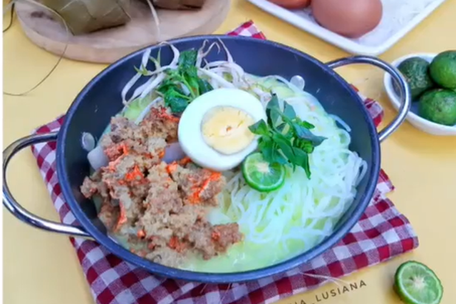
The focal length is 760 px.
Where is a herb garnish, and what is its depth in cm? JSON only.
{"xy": [286, 137], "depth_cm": 46.9}
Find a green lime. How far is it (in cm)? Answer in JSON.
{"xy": [262, 173], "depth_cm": 46.9}
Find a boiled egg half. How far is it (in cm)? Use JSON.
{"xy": [220, 128], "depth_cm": 48.7}
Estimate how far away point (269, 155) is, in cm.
46.8
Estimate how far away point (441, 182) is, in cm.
54.0
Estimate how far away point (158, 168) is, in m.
0.460
